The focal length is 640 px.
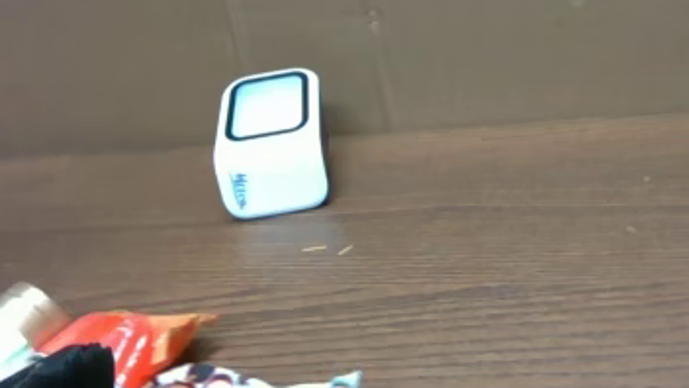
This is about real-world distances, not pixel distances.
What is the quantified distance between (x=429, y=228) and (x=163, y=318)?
19.9 centimetres

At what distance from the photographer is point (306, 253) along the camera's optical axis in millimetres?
490

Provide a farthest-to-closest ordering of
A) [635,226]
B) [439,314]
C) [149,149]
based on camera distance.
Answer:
[149,149], [635,226], [439,314]

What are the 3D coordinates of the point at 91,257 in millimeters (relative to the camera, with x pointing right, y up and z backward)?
(-207, -51, -554)

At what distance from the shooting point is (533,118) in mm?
613

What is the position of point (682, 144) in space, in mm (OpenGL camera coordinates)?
(290, 42, -516)

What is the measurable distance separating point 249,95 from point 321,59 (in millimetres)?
104

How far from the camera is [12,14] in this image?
72.3 centimetres

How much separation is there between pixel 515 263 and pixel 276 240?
0.19m

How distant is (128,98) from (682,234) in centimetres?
58.8

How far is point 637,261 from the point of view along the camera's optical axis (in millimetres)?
399

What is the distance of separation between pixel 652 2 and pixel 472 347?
362mm

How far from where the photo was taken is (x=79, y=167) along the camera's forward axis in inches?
29.50

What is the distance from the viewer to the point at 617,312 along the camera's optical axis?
0.36m

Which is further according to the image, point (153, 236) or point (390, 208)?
point (153, 236)

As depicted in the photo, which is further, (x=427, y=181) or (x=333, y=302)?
(x=427, y=181)

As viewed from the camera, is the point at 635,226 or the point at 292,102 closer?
the point at 635,226

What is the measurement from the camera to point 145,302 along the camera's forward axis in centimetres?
47.7

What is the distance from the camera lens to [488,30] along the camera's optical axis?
0.58m

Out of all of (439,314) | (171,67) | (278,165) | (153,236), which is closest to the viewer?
(439,314)

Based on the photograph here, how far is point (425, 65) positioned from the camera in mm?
617

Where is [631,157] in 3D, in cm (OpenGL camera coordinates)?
(24.3, 3.0, -51.3)
